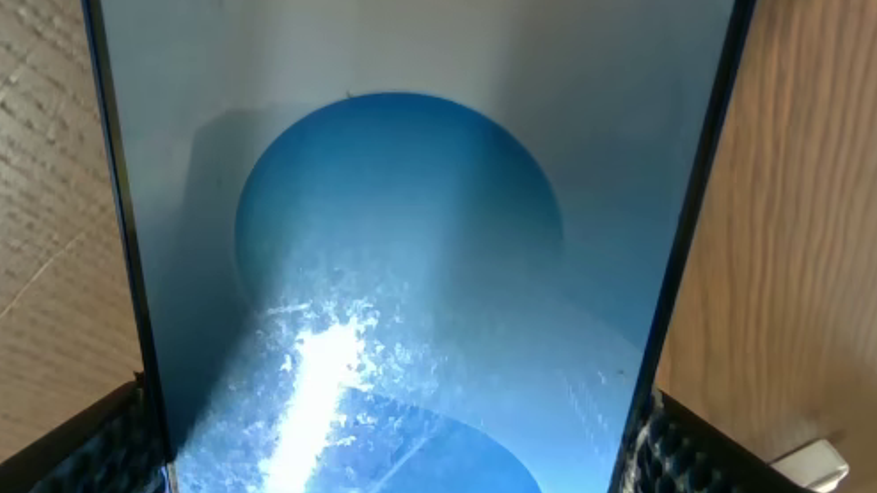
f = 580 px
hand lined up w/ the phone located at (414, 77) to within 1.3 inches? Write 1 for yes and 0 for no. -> 0
